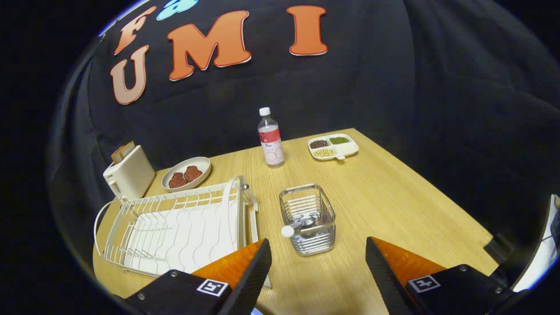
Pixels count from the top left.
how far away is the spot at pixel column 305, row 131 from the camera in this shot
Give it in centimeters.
Roughly 78.2 centimeters from the viewpoint.
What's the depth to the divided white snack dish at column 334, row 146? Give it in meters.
The divided white snack dish at column 334, row 146 sits about 0.568 meters away.
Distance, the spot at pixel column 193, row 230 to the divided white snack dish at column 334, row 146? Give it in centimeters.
About 48.3 centimeters.
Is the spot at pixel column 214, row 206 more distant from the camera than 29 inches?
Nope.
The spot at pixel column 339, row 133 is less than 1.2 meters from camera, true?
Yep.
